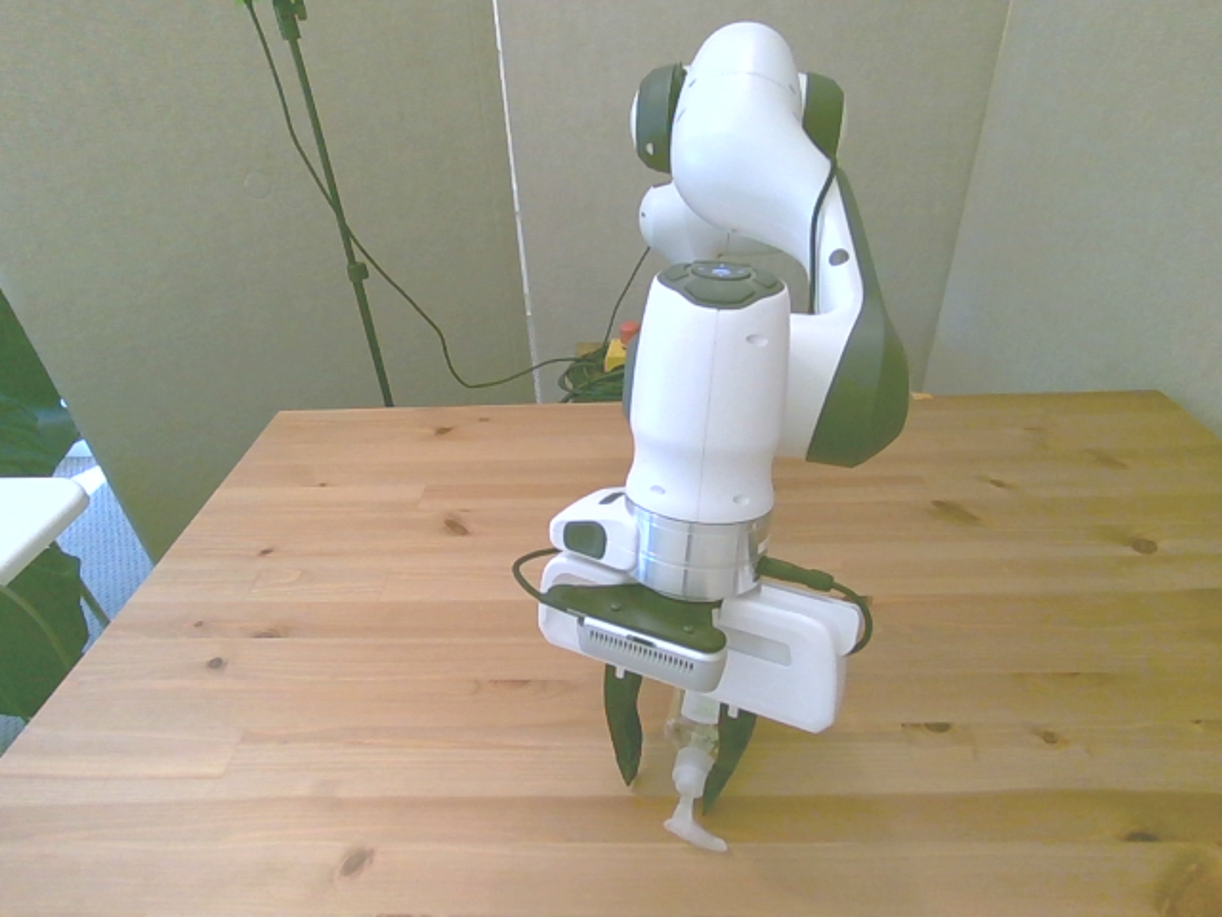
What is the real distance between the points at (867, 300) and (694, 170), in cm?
18.6
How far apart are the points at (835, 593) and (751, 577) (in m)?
0.05
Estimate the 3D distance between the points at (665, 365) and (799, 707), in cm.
21.1
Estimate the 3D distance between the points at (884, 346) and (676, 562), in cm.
18.6
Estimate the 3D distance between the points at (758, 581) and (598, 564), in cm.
9.7
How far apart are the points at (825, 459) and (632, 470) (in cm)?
13.8
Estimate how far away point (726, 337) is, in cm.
37.7
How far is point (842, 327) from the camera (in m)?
0.47
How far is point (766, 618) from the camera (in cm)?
42.7
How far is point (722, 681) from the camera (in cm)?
45.2
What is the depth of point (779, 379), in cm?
39.6
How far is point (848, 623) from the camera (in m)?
0.42
